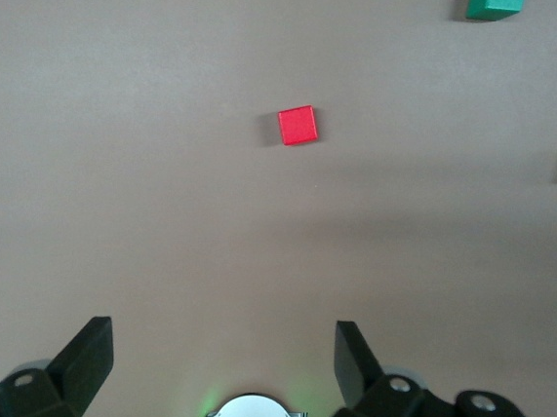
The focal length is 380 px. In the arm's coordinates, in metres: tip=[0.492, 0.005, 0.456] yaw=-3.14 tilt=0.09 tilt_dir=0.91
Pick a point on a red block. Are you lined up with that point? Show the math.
Red block: at (298, 124)
Spot straight below the gripper: (256, 194)
Offset right in the picture ≈ 0.063 m
Offset up in the picture ≈ 0.111 m
Picture right, in the arm's axes = (cos(yaw), sin(yaw)) = (cos(-3.14), sin(-3.14)) = (-1.000, -0.002)
Picture up, in the arm's axes = (-sin(yaw), cos(yaw)) = (0.002, -1.000)
Move = offset right × picture right + offset up × picture up = 0.063 × (-1.000, -0.002) + 0.111 × (0.002, -1.000) = (-0.063, -0.111) m
Goal = tip + move = (0.492, 0.005) + (-0.063, -0.111) = (0.429, -0.106) m
Length of the move = √((-0.063)² + (-0.111)²) = 0.128 m
Lined up (within 0.02 m)? 0.128 ≥ 0.02, so no
